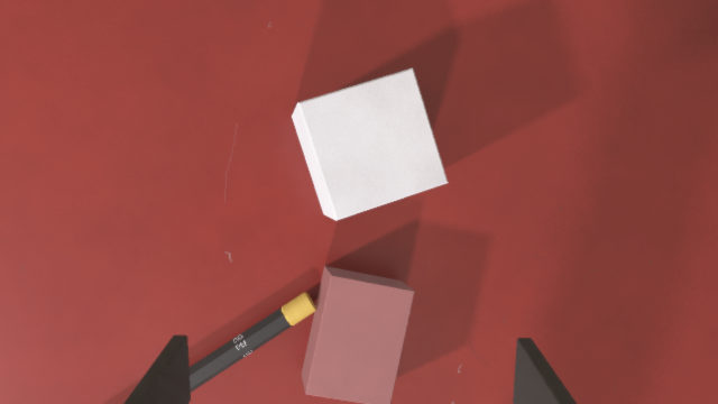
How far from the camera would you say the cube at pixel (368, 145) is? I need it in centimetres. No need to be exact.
23
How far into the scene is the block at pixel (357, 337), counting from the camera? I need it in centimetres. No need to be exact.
25
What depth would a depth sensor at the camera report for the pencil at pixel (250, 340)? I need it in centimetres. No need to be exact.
26
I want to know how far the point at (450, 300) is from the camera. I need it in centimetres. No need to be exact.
29
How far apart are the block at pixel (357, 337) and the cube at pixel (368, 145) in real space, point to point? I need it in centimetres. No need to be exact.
8
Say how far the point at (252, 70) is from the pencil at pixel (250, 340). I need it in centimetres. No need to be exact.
12
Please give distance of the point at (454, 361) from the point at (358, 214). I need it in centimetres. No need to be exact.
9
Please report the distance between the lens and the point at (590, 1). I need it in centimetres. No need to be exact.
29
